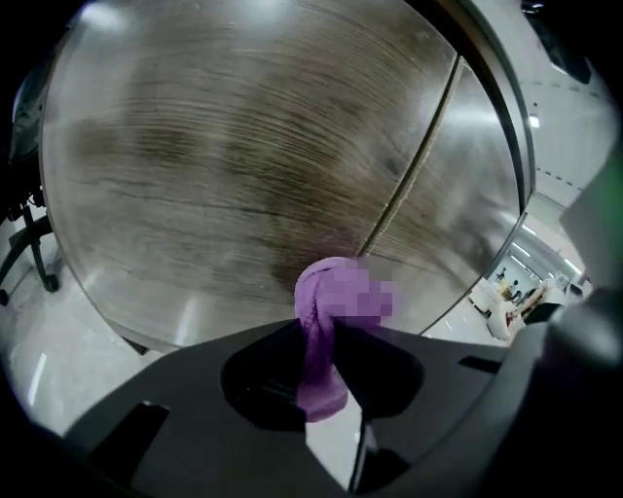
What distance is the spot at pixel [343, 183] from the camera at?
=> 3.3 inches.
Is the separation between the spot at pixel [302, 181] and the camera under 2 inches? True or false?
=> False.
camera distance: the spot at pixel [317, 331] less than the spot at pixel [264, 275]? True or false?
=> True.
